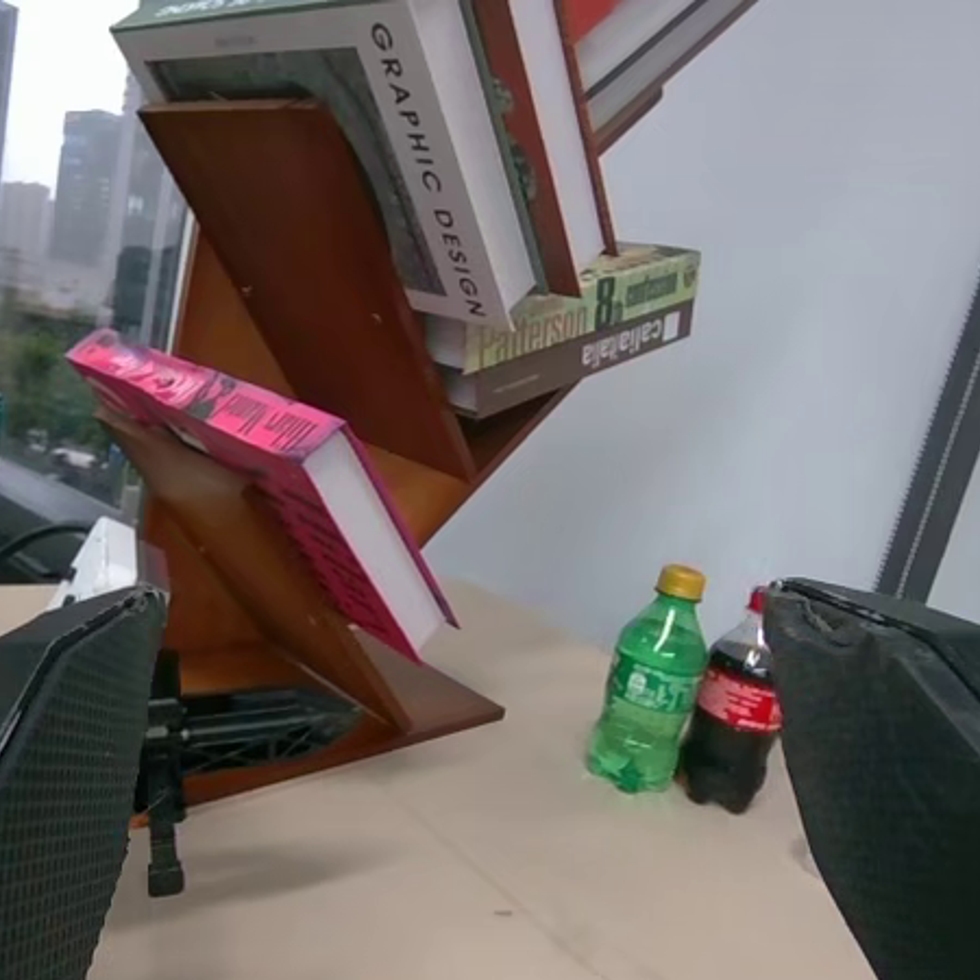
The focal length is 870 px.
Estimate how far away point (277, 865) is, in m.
0.42
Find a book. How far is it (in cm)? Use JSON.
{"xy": [249, 469], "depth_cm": 41.1}
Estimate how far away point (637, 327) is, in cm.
56.1
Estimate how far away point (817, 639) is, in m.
0.09
